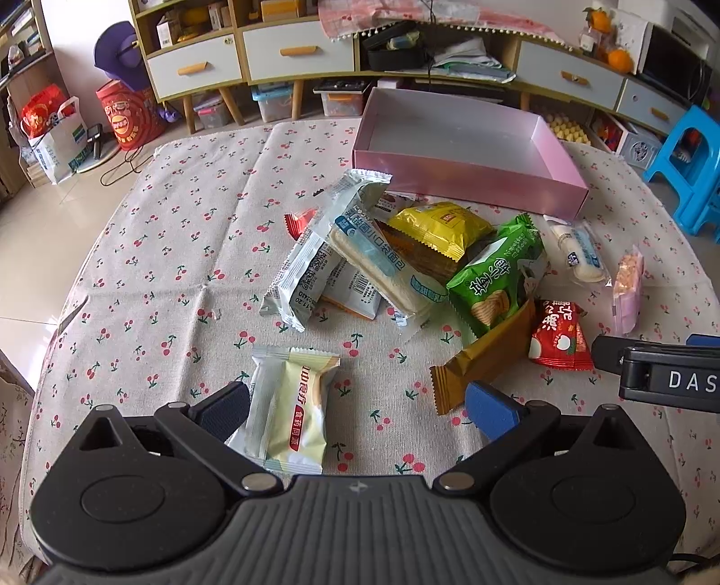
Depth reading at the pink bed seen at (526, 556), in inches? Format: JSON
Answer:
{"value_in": null}
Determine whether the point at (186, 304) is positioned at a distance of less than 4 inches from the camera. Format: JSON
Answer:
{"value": false}
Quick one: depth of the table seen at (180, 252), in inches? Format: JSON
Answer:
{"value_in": 11.3}
